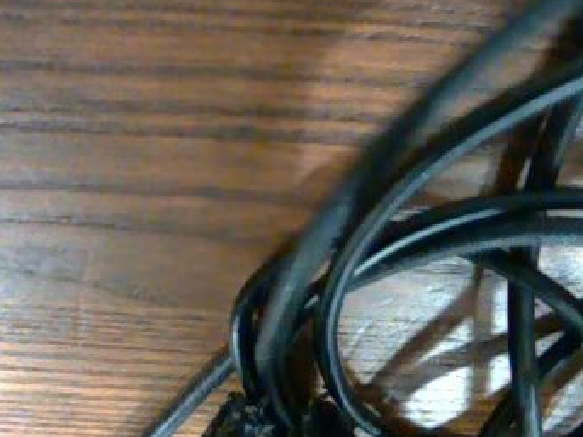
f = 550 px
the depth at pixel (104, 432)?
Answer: Around 10.1 cm.
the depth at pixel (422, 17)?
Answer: Around 7.4 cm.
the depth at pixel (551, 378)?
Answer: Around 9.7 cm.
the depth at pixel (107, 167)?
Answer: Around 8.1 cm.
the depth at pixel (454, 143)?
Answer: Around 7.8 cm.
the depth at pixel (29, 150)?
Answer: Around 7.9 cm.
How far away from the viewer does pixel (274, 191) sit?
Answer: Around 8.3 cm.
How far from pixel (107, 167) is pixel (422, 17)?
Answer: Around 4.9 cm.
